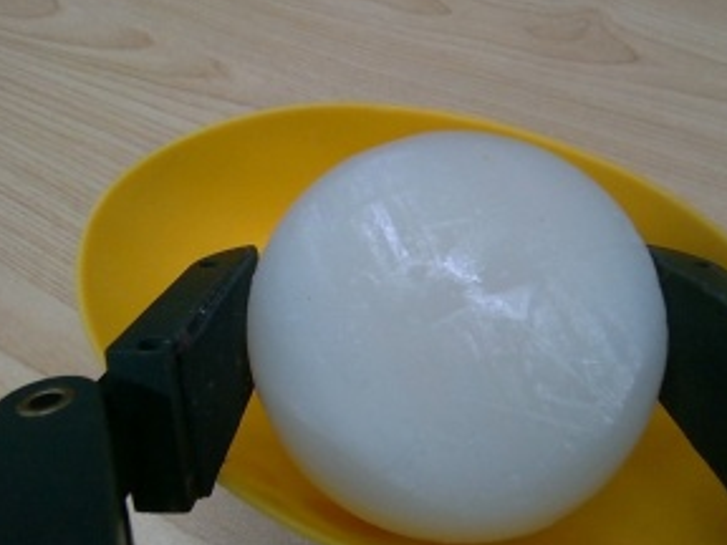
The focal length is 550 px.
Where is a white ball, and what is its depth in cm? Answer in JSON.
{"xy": [458, 309], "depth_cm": 7.1}
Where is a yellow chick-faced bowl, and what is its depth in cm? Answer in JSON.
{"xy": [198, 203], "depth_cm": 11.5}
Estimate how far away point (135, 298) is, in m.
0.102
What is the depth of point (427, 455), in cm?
6.7
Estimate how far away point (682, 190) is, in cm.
15.8
